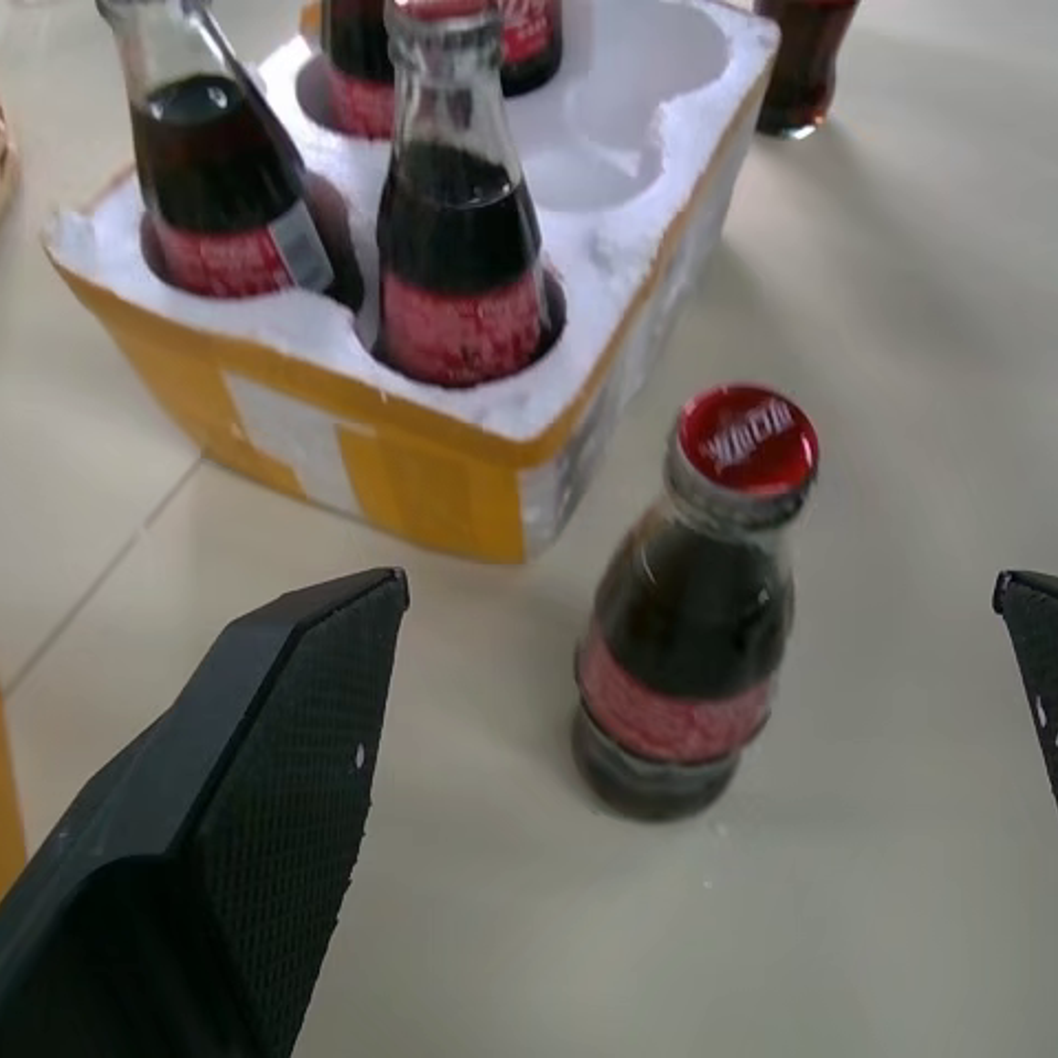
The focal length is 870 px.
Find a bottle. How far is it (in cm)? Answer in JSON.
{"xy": [693, 607], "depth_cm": 18.5}
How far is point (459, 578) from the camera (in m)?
0.312
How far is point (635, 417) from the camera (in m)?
0.358
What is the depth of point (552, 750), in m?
0.282
